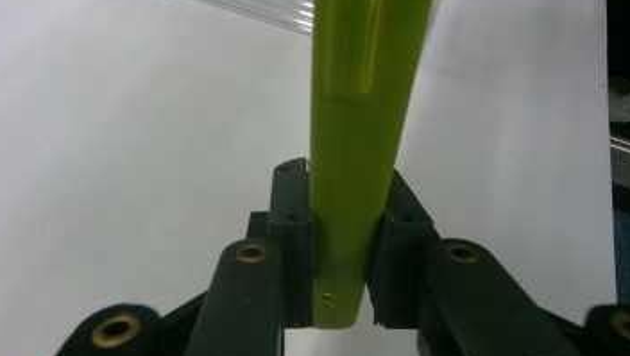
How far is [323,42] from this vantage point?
0.061 metres

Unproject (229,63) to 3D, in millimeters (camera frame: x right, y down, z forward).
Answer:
(-53, -71, 237)

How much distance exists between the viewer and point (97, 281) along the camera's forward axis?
16.0 centimetres

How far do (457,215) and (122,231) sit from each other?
0.159 m

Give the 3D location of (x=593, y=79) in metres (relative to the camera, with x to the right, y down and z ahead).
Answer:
(0.186, -0.066, 0.263)

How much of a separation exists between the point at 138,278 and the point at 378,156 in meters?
0.133

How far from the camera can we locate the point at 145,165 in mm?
192

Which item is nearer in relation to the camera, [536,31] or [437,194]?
[437,194]

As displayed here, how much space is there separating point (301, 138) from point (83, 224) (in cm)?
11.4

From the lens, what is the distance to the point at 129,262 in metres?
0.166

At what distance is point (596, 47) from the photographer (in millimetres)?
284

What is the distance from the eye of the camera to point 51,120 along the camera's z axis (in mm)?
200

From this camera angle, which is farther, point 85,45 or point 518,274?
point 85,45

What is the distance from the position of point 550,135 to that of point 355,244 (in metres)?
0.199

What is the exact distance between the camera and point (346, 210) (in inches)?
3.20

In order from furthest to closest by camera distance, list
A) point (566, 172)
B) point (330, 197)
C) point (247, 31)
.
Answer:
1. point (247, 31)
2. point (566, 172)
3. point (330, 197)

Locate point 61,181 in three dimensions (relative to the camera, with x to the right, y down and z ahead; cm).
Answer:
(-12.2, 0.2, 18.2)

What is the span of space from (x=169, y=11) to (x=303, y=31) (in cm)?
9.3

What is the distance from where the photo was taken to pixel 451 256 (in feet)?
0.237

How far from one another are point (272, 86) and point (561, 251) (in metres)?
0.174

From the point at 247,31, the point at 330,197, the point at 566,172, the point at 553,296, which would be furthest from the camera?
the point at 247,31

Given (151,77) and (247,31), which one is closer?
(151,77)

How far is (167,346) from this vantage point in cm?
6.3
